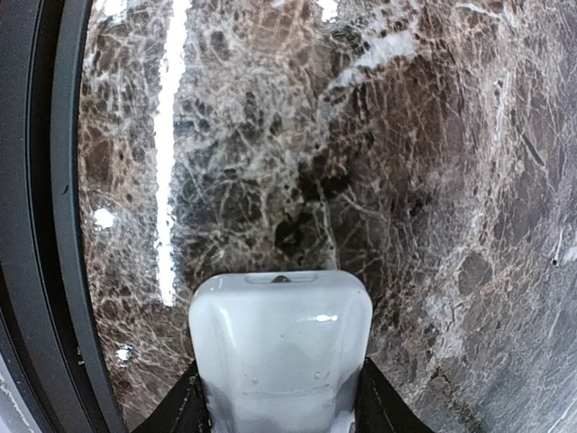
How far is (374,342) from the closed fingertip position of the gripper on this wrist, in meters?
0.03

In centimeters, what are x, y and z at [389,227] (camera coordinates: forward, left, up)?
(8.5, -3.1, -0.3)

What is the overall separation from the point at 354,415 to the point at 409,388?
6.1 centimetres

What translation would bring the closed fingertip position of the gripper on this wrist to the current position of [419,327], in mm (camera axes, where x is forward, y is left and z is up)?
(3, -49, 13)

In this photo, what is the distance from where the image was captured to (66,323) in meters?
0.09

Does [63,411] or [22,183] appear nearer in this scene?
[22,183]

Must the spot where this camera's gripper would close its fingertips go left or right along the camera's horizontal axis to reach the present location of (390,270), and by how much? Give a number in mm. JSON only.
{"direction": "right", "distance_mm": 33}

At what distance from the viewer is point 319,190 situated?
80 mm

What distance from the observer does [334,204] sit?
0.08 meters

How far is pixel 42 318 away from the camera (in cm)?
8.5

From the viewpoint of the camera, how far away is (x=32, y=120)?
0.07 metres

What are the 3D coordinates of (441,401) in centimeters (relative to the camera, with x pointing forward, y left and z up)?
(11.3, -7.5, -8.6)

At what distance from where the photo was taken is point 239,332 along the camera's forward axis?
0.228 feet

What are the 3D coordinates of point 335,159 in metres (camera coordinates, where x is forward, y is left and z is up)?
(0.078, -0.014, 0.015)

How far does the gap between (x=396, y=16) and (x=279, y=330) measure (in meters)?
0.09

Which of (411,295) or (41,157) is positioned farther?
(411,295)

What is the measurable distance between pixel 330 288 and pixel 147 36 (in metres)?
0.08

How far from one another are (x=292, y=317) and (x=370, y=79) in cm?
6.2

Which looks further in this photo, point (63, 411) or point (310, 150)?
point (63, 411)

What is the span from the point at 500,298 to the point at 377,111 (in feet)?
0.29

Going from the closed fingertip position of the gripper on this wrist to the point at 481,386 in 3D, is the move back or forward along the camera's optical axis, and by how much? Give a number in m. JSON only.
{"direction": "forward", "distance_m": 0.020}

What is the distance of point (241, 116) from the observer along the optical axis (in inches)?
2.88

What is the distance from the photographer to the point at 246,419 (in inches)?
2.89

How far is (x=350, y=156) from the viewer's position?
0.08m

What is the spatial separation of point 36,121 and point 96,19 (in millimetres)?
34
